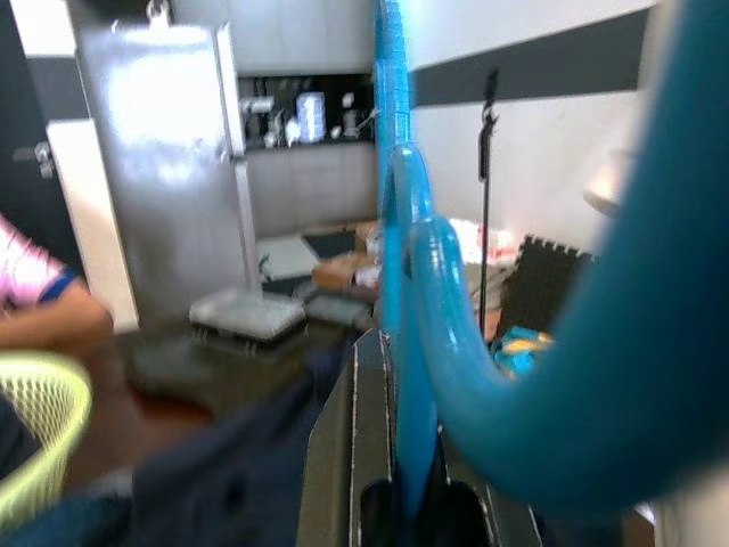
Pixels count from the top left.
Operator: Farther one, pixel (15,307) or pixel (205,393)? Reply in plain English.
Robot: Of pixel (15,307) and pixel (205,393), the one with the larger depth is pixel (15,307).
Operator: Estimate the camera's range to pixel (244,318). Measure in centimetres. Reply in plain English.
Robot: Pixel (244,318) is at a depth of 59.4 centimetres.
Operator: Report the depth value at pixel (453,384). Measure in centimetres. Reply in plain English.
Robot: The camera is separated from pixel (453,384) by 6.9 centimetres.
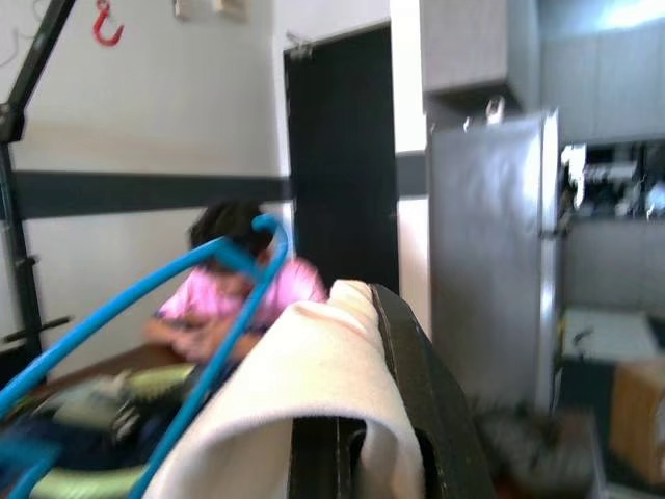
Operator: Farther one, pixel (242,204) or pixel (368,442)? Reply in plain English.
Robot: Of pixel (242,204) and pixel (368,442), the one with the larger depth is pixel (242,204).
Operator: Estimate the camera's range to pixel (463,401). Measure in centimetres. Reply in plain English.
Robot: Pixel (463,401) is at a depth of 7.2 centimetres.
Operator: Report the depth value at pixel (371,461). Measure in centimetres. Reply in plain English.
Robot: The camera is separated from pixel (371,461) by 6.3 centimetres.
